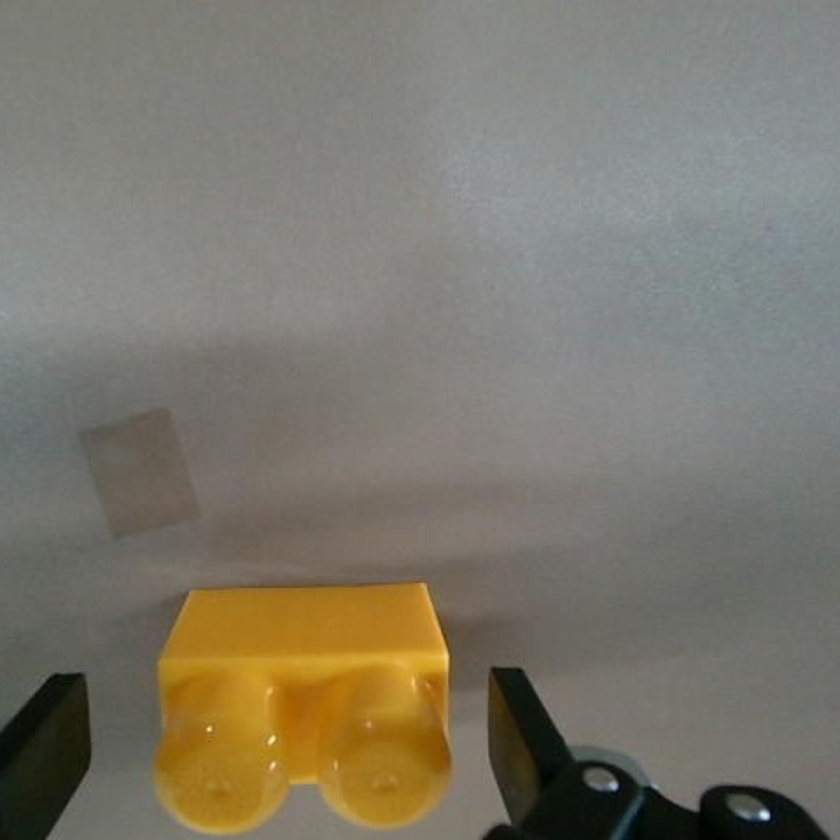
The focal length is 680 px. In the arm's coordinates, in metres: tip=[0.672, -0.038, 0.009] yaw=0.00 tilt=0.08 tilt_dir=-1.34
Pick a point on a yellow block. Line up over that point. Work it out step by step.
Yellow block: pixel (315, 683)
Where the gripper would land: (291, 684)
Error right in the image ≈ 0.007 m
Error up in the image ≈ 0.011 m
Image right, in the arm's axes = (cos(yaw), sin(yaw)) = (cos(0.00), sin(0.00)) = (1.000, 0.000)
Image up, in the arm's axes = (-sin(yaw), cos(yaw)) = (0.000, 1.000)
Move = error right × image right + error up × image up = 0.007 × (1.000, 0.000) + 0.011 × (0.000, 1.000) = (0.007, 0.011) m
Goal = tip + move = (0.672, -0.038) + (0.007, 0.011) = (0.679, -0.027) m
Length of the move = √(0.007² + 0.011²) = 0.013 m
Lined up before moving (within 0.02 m)? 0.013 < 0.02, so yes
